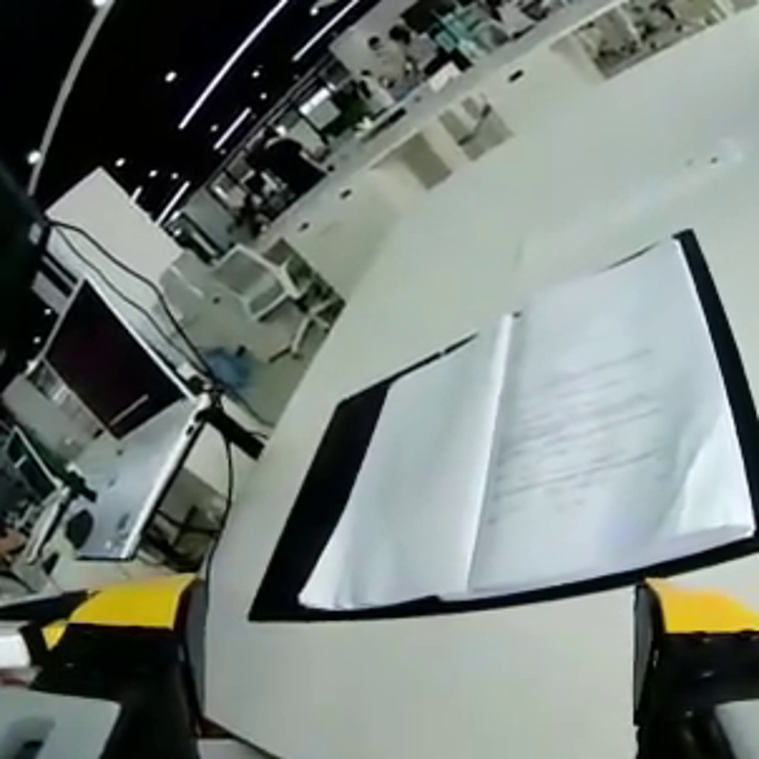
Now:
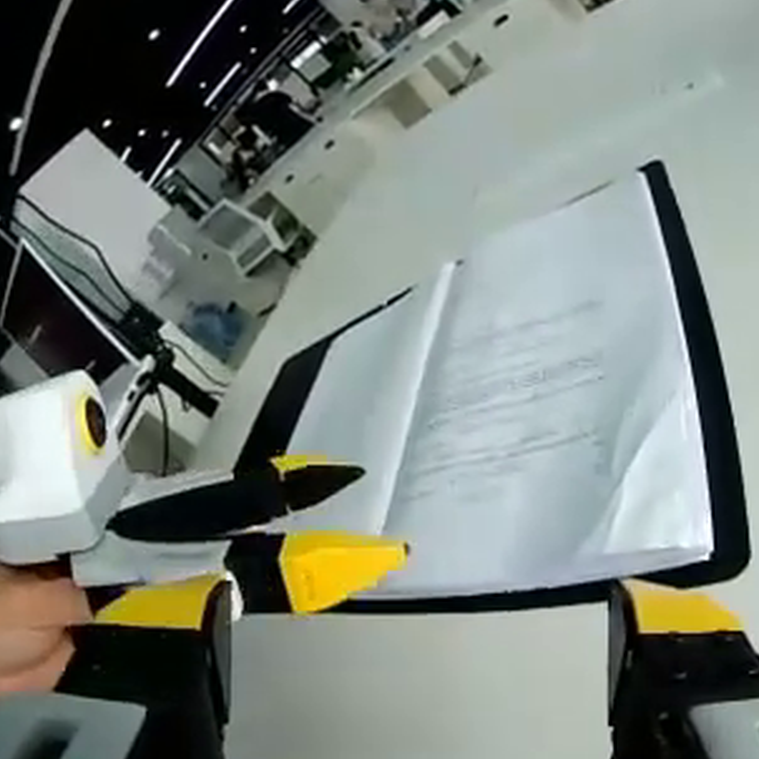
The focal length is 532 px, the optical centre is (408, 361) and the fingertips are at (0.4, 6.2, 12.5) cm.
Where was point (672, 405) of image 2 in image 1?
[717, 425]
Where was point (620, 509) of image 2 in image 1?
[685, 505]
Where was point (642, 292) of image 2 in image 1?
[686, 340]
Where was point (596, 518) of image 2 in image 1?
[666, 514]
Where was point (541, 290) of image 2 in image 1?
[599, 340]
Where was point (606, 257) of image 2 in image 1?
[653, 312]
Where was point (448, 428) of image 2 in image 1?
[530, 454]
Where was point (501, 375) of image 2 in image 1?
[572, 410]
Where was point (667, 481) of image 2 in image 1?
[719, 481]
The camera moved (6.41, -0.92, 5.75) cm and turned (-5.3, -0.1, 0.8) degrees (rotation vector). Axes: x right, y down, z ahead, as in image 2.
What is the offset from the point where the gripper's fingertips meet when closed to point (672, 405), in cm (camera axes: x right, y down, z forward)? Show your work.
In image 1: (717, 425)
Lens distortion: too large to triangulate
Depth by eye ≈ 21.4 cm
Right of the camera ≈ 11.6 cm
Down from the camera ≈ 2.0 cm
Offset = (right, down, depth) - fingertips = (11.6, 2.0, 21.4) - (0.4, 6.2, 12.5) = (11.2, -4.2, 8.9) cm
Would closing now pinch that exact spot? no
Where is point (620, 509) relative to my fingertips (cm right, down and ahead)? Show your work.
In image 1: (685, 505)
Lens distortion: too large to triangulate
Depth by eye ≈ 20.1 cm
Right of the camera ≈ 8.7 cm
Down from the camera ≈ 6.1 cm
Offset = (right, down, depth) - fingertips = (8.7, 6.1, 20.1) - (0.4, 6.2, 12.5) = (8.3, -0.1, 7.6) cm
Would closing now pinch that exact spot? no
